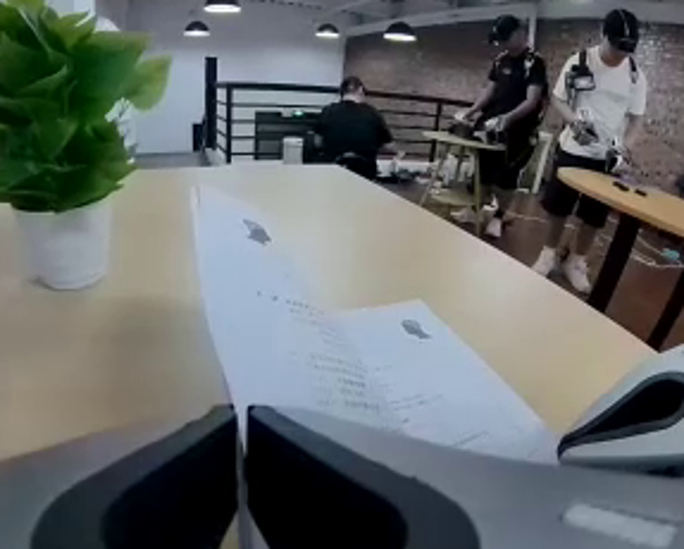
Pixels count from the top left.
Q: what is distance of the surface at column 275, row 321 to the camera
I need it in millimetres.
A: 154 millimetres.
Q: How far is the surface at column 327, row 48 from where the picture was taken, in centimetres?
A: Somewhere near 546.2 centimetres.
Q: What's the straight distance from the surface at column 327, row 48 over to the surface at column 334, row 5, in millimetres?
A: approx 742 millimetres
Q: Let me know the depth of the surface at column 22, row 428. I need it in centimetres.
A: It's about 16.9 centimetres away.
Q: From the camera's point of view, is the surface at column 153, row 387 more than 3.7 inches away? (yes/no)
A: Yes.
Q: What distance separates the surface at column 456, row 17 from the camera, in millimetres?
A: It's 5103 millimetres away.
